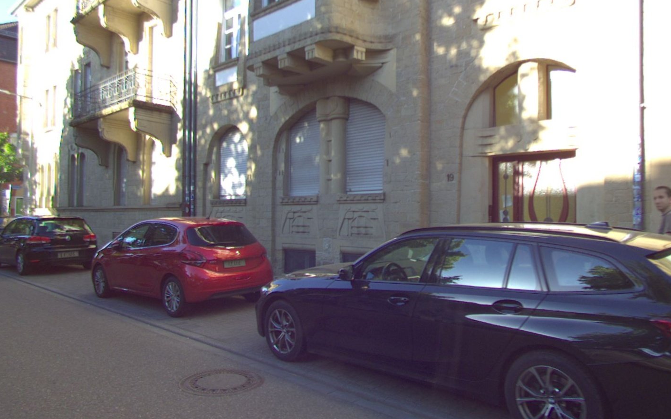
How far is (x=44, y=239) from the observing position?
12.0 m

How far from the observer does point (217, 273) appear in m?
7.18

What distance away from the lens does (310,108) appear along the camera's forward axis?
10256 mm

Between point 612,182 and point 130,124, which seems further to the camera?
point 130,124

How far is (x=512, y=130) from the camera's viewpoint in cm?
737

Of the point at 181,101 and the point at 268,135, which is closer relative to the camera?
the point at 268,135

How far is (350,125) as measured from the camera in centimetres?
961

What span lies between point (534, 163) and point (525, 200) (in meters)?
0.58

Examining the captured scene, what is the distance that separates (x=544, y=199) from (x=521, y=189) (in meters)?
0.40

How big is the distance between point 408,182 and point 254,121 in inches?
205

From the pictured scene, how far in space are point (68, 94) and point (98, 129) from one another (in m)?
5.33

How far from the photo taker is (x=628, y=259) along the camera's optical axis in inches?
120

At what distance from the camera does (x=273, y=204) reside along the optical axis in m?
10.9

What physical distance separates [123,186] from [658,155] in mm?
16009

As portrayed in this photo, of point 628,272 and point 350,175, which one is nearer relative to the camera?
point 628,272

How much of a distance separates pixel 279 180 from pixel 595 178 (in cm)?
658

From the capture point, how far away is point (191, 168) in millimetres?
13815

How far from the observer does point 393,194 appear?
853 centimetres

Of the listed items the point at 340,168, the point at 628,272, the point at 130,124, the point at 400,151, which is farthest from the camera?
the point at 130,124

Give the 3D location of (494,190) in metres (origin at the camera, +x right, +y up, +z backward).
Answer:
(2.69, 0.30, -7.88)

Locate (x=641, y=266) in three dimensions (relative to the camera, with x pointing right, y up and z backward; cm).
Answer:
(191, -34, -288)

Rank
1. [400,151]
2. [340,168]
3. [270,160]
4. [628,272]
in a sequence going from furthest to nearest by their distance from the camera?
[270,160] → [340,168] → [400,151] → [628,272]

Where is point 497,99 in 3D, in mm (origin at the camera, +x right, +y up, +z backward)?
(2793, 1840, -7996)
